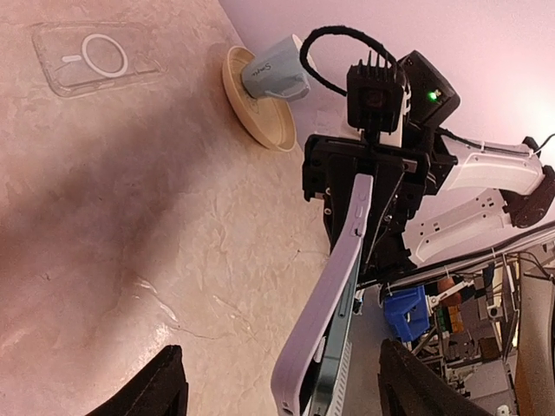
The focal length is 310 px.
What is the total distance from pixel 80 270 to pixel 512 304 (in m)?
0.859

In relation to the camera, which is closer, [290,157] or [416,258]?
[416,258]

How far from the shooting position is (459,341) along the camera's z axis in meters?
3.142

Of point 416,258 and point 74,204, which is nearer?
point 74,204

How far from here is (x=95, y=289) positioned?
0.176m

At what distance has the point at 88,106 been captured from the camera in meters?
0.211

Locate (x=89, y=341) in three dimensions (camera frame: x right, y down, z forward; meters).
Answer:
(-0.121, 0.085, 0.158)

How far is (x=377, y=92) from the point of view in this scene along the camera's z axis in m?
0.167

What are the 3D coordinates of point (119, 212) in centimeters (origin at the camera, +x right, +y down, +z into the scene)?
(-12.2, 0.3, 21.5)

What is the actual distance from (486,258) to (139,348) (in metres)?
0.844

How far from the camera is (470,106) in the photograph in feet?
1.852

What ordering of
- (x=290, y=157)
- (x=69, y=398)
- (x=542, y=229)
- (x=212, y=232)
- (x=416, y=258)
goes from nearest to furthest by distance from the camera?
(x=69, y=398) < (x=212, y=232) < (x=416, y=258) < (x=290, y=157) < (x=542, y=229)

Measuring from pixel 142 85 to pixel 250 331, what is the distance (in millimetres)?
279

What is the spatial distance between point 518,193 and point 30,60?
63.4cm

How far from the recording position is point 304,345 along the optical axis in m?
0.105

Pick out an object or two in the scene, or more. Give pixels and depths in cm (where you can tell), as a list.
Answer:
- cup [276, 73]: 44.0 cm
- clear case [96, 59]
- plate [247, 121]: 41.8 cm
- lilac case [334, 295]: 12.2 cm

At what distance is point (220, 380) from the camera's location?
0.242 metres

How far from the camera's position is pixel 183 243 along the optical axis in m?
0.266
